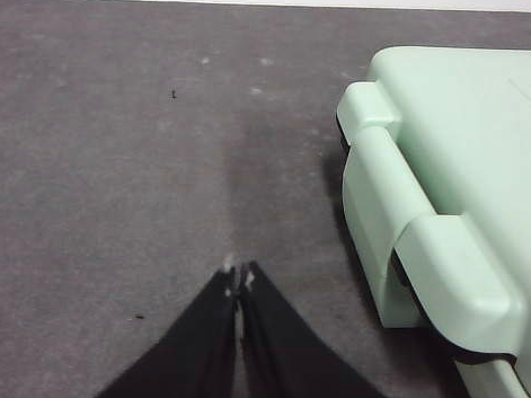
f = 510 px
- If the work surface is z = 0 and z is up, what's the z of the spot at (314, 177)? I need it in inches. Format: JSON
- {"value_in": 0.0}
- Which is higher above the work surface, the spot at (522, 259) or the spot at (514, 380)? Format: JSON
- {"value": "spot at (522, 259)"}
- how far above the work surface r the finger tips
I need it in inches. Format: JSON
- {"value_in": 4.3}
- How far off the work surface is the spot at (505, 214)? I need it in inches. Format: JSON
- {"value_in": 3.4}
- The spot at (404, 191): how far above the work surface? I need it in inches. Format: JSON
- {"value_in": 2.8}
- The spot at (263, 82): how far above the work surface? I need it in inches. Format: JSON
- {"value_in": 0.0}
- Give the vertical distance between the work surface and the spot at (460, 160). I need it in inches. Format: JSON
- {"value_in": 3.3}
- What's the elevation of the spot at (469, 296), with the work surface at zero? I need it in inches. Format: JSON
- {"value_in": 3.0}
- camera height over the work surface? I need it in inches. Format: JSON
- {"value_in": 8.1}
